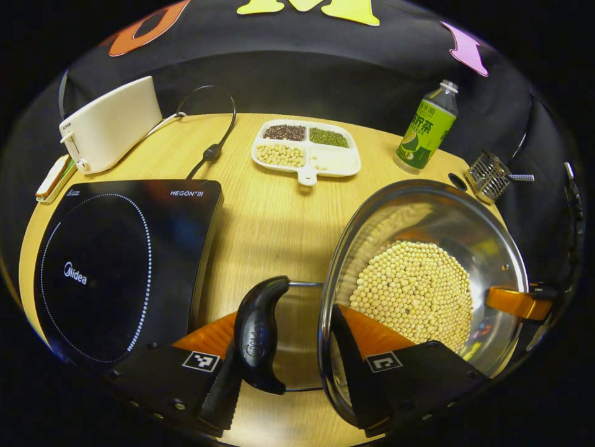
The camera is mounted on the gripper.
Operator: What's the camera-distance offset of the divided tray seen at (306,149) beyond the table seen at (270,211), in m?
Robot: 0.054 m
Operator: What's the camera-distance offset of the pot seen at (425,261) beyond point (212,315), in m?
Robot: 0.039 m
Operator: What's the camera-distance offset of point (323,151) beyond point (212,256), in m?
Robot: 0.098 m
